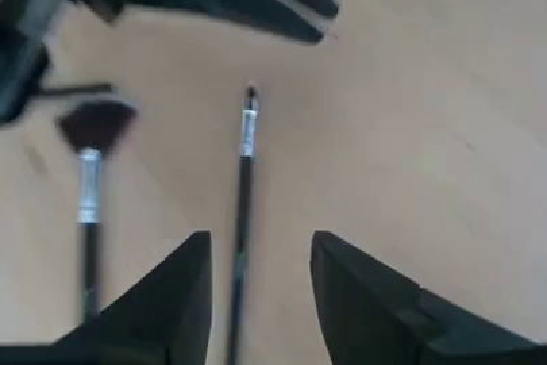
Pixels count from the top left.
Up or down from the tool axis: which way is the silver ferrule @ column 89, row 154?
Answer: down
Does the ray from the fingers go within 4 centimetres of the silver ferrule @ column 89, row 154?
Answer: no
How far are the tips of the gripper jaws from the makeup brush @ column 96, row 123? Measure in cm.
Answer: 18.7
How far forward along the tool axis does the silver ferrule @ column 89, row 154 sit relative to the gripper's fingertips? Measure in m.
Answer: 0.154
